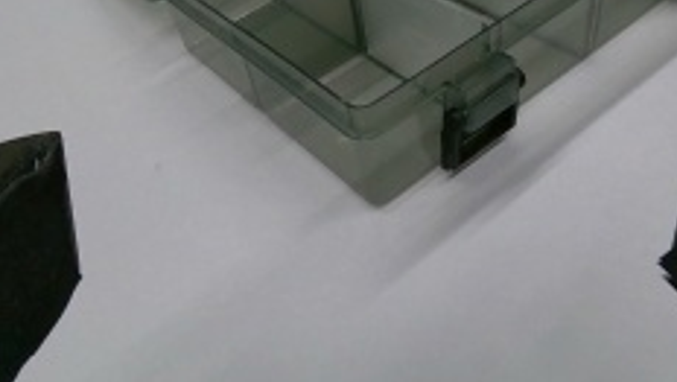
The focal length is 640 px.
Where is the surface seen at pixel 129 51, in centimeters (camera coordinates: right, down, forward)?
(-9.1, -6.1, 27.2)

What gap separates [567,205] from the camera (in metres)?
0.181

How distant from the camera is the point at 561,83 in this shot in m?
0.214

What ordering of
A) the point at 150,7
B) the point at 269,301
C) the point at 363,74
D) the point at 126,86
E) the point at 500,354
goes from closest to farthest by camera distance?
the point at 500,354, the point at 269,301, the point at 363,74, the point at 126,86, the point at 150,7

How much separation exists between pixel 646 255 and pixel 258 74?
0.413 feet

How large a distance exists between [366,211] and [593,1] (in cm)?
9.9

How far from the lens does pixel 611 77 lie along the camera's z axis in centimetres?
21.2

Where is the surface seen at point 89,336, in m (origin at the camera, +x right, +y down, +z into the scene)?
(-0.070, 0.041, 0.178)

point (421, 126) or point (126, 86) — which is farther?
point (126, 86)

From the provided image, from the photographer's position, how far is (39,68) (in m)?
0.276

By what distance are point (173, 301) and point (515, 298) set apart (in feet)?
0.307

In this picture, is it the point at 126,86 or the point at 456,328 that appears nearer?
the point at 456,328

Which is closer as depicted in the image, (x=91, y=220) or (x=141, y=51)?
(x=91, y=220)

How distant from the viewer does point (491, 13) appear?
0.241m

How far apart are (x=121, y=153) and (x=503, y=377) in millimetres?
151

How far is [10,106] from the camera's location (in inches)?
10.18

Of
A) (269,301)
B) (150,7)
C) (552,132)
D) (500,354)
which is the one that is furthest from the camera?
(150,7)

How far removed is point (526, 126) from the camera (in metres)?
0.203

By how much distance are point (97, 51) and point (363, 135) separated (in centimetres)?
16.5

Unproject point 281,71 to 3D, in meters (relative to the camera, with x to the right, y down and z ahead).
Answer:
(-0.016, -0.035, 0.181)

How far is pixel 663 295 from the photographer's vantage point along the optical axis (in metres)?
0.159

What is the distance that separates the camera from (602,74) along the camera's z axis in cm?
21.4
